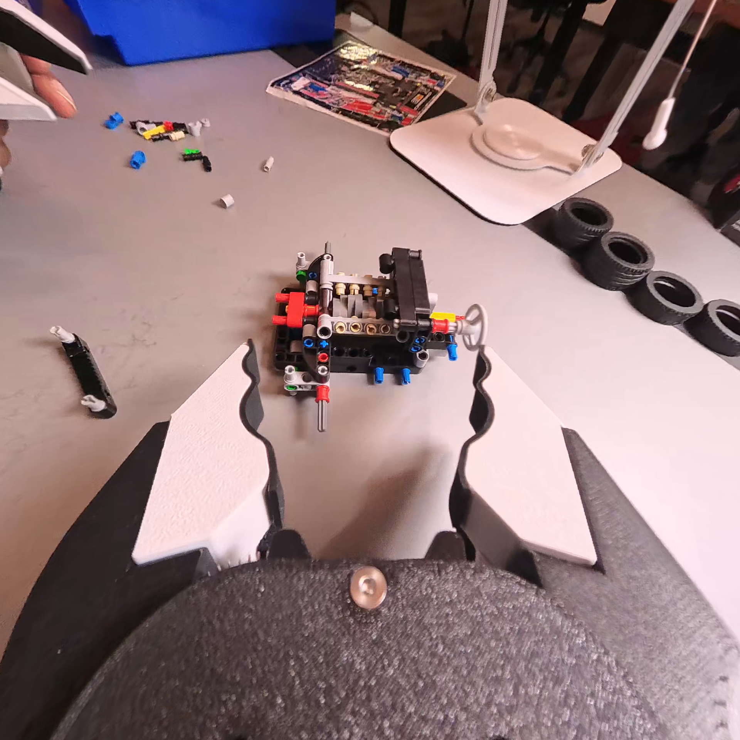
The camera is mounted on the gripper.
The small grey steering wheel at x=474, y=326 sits 152 mm from the camera.
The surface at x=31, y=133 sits 263 mm from the camera.
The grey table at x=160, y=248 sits 218 mm from the camera.
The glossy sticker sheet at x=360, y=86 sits 370 mm from the camera.
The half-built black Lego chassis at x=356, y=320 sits 162 mm from the camera.
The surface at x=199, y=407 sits 92 mm from the camera.
